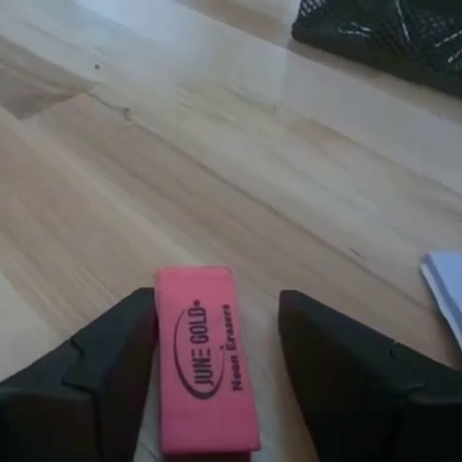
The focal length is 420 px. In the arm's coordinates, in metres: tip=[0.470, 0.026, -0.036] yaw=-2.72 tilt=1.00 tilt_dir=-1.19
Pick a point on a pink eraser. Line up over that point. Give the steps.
Pink eraser: at (203, 359)
Where the gripper would land: (217, 303)
Offset right in the picture ≈ -0.007 m
Offset up in the picture ≈ -0.022 m
Picture right, in the arm's axes = (cos(yaw), sin(yaw)) = (cos(-2.72), sin(-2.72)) = (-0.912, -0.409)
Picture up, in the arm's axes = (-sin(yaw), cos(yaw)) = (0.409, -0.912)
Move = offset right × picture right + offset up × picture up = -0.007 × (-0.912, -0.409) + (-0.022) × (0.409, -0.912) = (-0.003, 0.023) m
Target = tip + move = (0.470, 0.026) + (-0.003, 0.023) = (0.467, 0.049) m
Length of the move = √((-0.003)² + 0.023²) = 0.023 m
Lined up before the move (within 0.02 m)? 0.023 ≥ 0.02, so no
